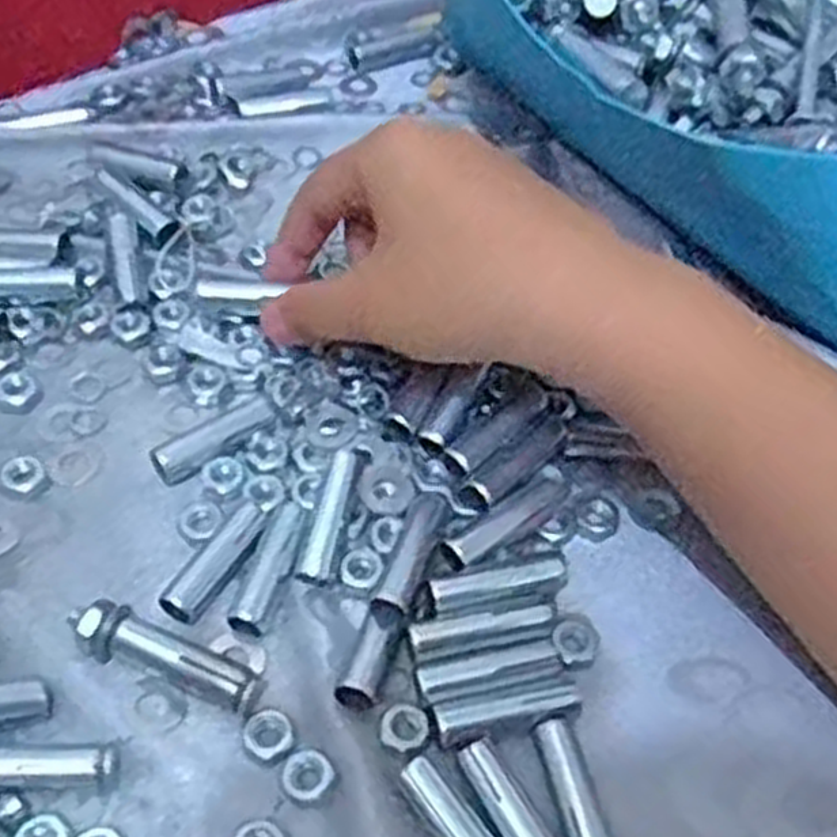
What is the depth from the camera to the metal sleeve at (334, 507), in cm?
31.6
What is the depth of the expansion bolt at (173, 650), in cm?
28.5
